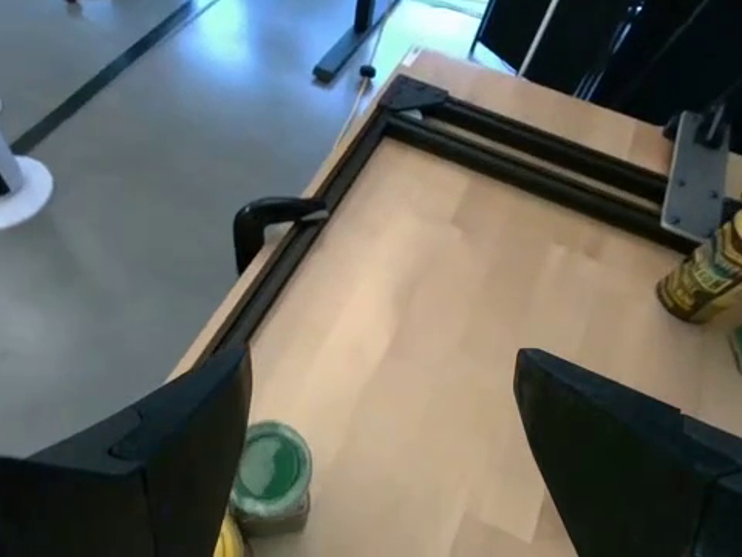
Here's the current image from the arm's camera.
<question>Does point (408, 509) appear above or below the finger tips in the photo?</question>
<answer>Below.</answer>
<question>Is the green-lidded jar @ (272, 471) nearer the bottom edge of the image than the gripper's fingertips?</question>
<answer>Yes.</answer>
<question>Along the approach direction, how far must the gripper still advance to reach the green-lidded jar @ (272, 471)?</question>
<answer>0.100 m.</answer>
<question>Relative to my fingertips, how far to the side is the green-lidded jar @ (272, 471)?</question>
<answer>0.036 m left.</answer>
